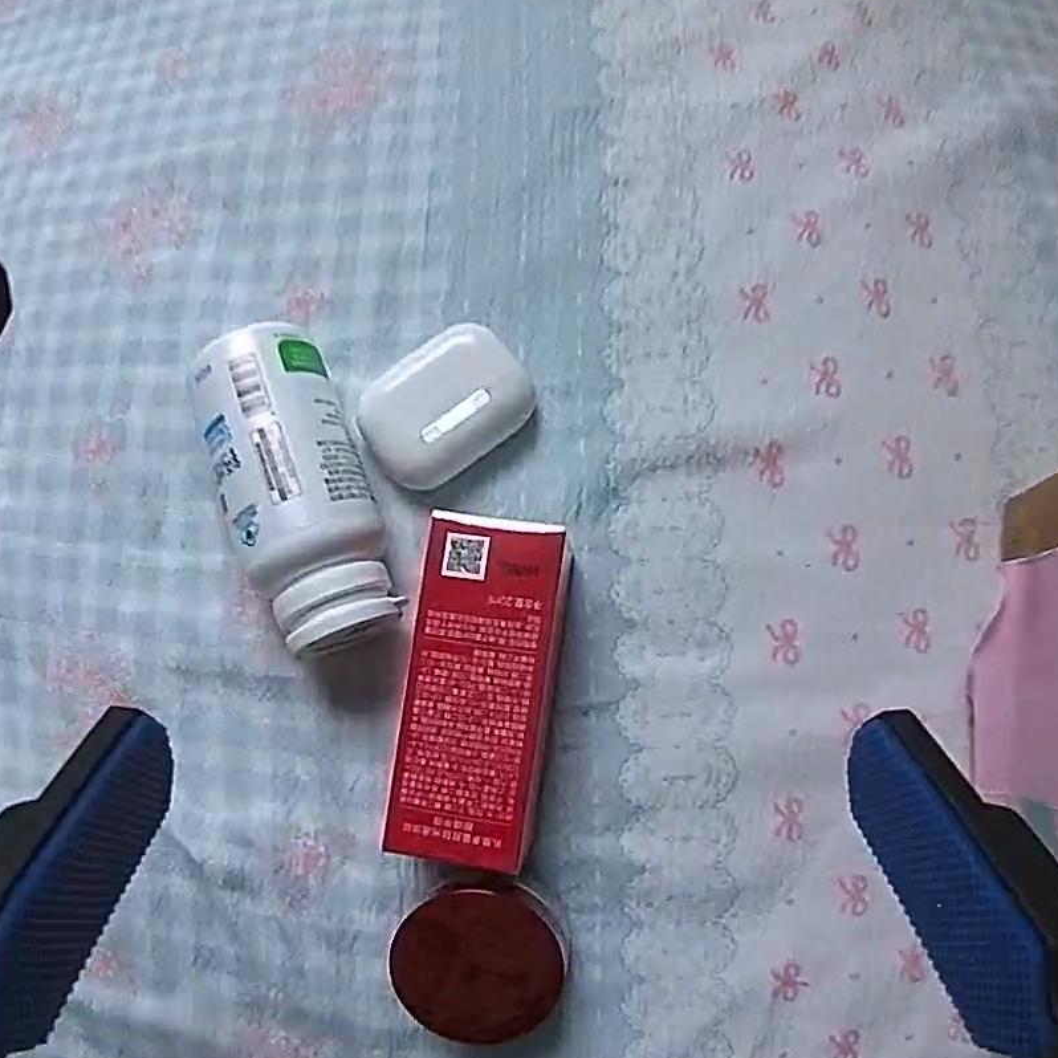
Picture this frame reflected across its horizontal center line. On which side of the round red jar at pixel [480, 963], left or right, does the white pill bottle at pixel [292, 499] land? -> left
For the longest reach from an image edge to the white pill bottle at pixel [292, 499], should the arm enter from the left or right edge? -> right
